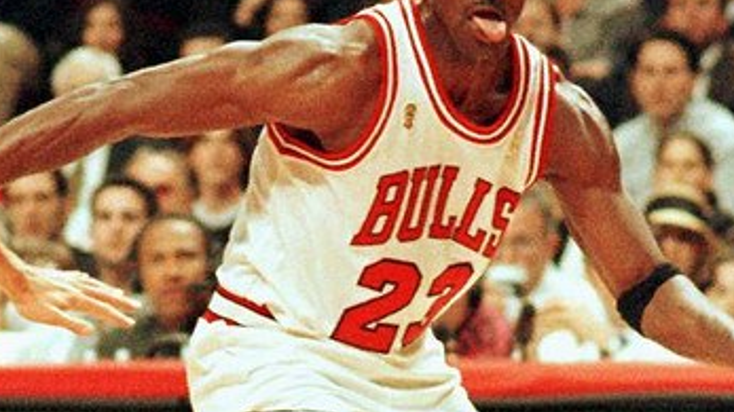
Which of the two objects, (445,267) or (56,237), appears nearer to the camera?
(445,267)

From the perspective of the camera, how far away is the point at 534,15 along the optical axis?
17726 mm

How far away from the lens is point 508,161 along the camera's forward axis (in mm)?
9566

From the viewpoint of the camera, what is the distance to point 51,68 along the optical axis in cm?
2073

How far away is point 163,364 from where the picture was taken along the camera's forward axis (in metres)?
12.0

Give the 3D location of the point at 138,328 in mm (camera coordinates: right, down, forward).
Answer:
(-768, 413, 14540)

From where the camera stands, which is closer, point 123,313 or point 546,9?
point 123,313

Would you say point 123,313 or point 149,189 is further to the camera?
point 149,189

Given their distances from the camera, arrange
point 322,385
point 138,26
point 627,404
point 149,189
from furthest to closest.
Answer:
point 138,26, point 149,189, point 627,404, point 322,385

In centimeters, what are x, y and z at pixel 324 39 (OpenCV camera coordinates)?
(-9, -36, 930)

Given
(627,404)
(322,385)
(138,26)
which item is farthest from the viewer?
(138,26)

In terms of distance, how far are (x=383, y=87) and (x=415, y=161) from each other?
176mm

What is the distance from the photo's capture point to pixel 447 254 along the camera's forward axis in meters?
9.50

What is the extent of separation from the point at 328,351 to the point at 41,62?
11.6m

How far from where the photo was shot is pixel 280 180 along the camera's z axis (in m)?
9.58

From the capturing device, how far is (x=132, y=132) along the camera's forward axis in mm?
9232

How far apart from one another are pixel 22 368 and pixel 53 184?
4983 mm

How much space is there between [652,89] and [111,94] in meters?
7.94

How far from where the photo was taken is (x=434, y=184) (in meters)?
9.35

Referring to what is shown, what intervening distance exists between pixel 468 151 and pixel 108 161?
9.31 m

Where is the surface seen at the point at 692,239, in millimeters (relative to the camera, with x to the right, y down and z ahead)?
(1088, 113, 14488)

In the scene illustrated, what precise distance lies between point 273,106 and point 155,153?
7980 millimetres

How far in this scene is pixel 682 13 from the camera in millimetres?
17977
